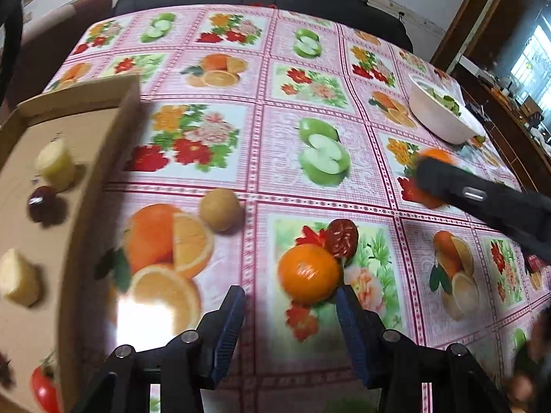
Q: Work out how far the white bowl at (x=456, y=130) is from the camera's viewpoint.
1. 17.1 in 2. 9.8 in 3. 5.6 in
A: 2.
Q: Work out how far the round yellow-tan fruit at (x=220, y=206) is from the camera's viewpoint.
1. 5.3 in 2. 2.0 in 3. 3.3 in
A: 1.
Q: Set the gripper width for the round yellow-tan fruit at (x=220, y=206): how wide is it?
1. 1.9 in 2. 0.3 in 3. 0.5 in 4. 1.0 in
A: 4.
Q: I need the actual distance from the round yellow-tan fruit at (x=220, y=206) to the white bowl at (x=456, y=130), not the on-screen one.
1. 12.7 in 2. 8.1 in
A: 1.
